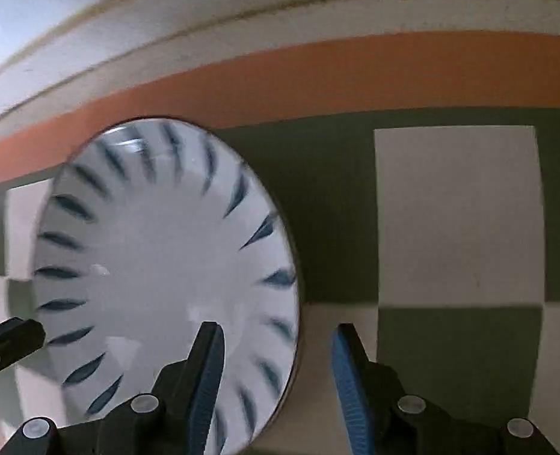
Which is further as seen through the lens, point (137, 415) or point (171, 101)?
point (171, 101)

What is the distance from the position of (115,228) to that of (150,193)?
3.3 cm

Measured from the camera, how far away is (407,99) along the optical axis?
151 millimetres

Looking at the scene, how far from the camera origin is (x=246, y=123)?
17.8cm

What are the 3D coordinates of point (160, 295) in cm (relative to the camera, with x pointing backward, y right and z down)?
(-19.1, -6.4, 3.6)

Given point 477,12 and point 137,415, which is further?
point 477,12

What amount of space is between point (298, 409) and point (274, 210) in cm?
9.5

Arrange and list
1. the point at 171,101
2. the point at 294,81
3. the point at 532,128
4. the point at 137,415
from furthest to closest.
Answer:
the point at 171,101 > the point at 294,81 > the point at 532,128 > the point at 137,415

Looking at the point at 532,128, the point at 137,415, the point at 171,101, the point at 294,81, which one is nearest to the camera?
the point at 137,415

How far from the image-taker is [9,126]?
0.265 meters

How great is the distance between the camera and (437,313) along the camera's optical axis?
143 millimetres

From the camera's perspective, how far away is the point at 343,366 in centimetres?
9.7

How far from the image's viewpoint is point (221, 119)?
0.602 ft

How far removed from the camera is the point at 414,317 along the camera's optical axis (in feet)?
0.479

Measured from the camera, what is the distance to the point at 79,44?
0.639 ft

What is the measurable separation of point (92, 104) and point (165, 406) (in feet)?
0.715

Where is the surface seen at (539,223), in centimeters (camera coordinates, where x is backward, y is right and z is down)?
(-12.9, 10.9, -0.2)

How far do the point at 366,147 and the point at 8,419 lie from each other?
393 millimetres

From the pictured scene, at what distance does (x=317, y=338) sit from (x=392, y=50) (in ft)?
0.449

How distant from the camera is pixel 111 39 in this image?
0.193m

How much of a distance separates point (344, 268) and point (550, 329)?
9.8 centimetres

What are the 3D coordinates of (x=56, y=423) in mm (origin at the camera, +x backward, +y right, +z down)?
(-226, -178, 155)

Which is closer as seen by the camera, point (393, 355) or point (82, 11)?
point (393, 355)
